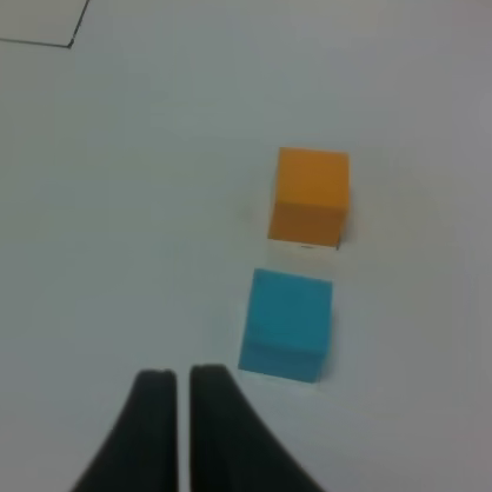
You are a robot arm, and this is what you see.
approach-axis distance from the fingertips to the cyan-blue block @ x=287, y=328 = 0.205 m
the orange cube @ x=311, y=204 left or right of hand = right
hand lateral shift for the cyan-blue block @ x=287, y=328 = 0.065 m right
